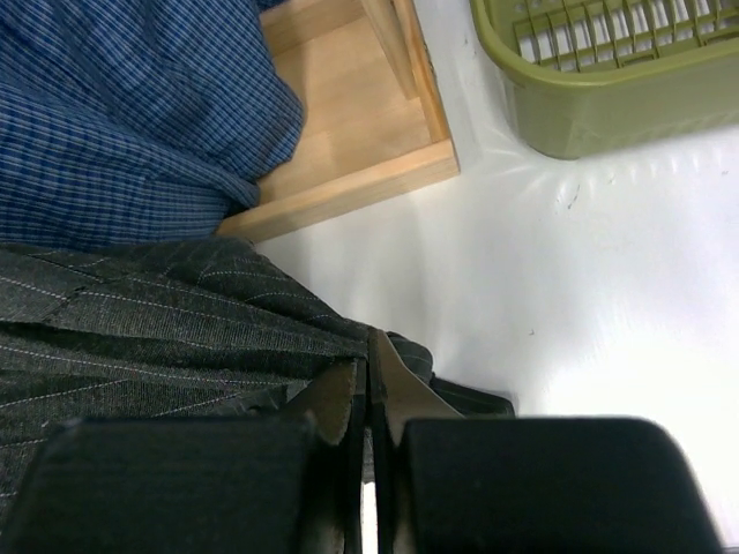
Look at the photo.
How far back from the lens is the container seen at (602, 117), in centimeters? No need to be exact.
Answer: That's 31 cm.
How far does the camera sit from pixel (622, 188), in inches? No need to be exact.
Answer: Maybe 16 in.
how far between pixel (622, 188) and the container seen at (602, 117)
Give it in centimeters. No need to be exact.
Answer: That's roughly 11 cm.
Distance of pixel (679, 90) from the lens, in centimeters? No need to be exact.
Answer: About 28 cm.
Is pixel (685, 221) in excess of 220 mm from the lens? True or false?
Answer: true
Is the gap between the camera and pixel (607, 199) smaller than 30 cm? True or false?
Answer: false
